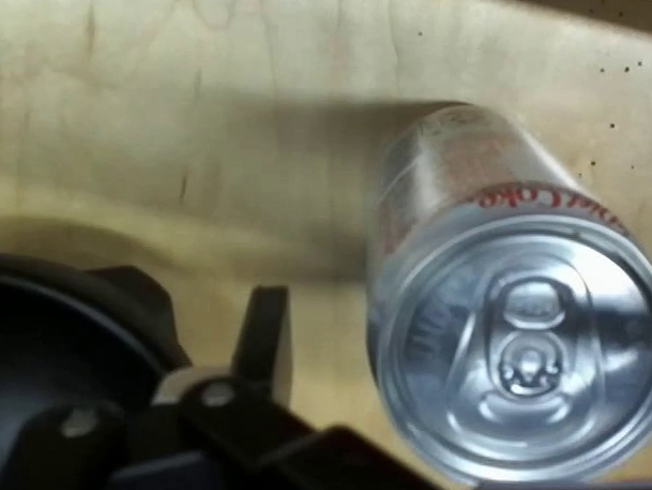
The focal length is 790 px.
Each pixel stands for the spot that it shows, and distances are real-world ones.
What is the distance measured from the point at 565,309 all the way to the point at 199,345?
0.14 metres

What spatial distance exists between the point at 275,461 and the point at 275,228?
147 mm

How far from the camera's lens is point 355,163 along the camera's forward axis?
0.756 feet

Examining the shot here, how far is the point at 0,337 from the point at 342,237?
0.10 metres

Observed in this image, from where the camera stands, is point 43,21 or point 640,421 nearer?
point 640,421

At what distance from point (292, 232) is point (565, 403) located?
114 millimetres

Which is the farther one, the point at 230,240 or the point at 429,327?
the point at 230,240

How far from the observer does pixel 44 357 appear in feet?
0.72

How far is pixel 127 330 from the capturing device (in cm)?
18.5

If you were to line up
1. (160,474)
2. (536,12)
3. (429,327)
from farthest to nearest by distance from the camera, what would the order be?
(536,12)
(429,327)
(160,474)

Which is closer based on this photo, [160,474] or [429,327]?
[160,474]

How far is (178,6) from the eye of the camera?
8.61 inches

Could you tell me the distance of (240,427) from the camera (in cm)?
10.9

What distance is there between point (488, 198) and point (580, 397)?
0.04m

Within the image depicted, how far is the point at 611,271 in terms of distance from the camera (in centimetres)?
13.5

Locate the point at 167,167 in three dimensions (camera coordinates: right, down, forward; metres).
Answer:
(-0.047, -0.023, 0.234)

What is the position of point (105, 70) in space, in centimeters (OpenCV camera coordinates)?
(-6.3, -5.0, 22.5)

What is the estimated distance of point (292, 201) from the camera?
0.771 feet

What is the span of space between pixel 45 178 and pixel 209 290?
0.06 metres

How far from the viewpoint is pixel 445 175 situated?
162 millimetres

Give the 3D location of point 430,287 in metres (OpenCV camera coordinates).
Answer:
(0.018, 0.007, 0.137)

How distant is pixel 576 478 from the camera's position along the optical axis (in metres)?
0.15

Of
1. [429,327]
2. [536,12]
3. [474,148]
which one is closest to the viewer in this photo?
[429,327]
